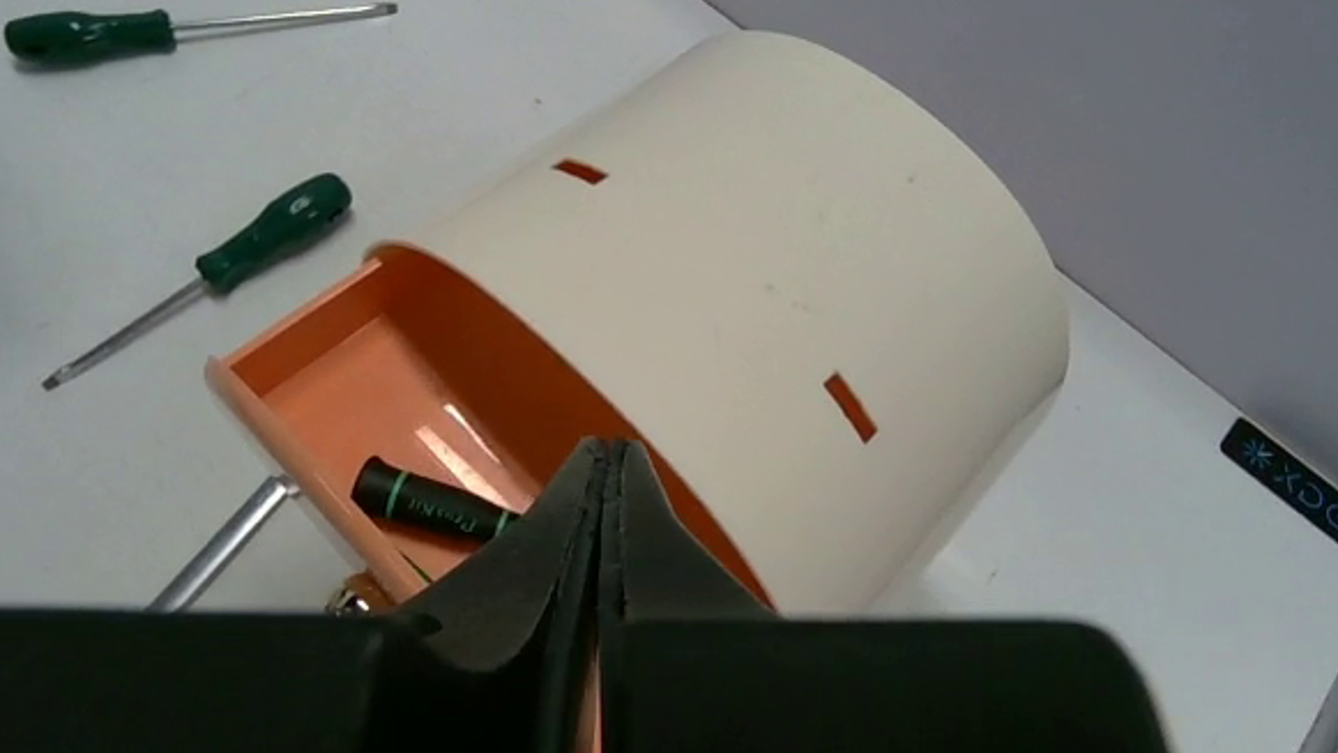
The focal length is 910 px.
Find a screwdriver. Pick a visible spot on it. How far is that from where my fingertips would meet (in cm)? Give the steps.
Where the fingertips would meet: at (612, 462), depth: about 14.9 cm
Screwdriver: at (309, 210), depth: about 53.2 cm
Forward = object depth - fingertip depth = 53.2 - 14.9 = 38.3 cm
Right of the fingertips: about -19.5 cm
Down from the fingertips: about -10.6 cm
Straight-line distance = sqrt(forward^2 + right^2 + down^2) = sqrt(38.3^2 + (-19.5)^2 + (-10.6)^2) = 44.3 cm
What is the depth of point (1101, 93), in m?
0.51
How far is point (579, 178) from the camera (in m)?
0.29
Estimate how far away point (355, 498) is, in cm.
28.7
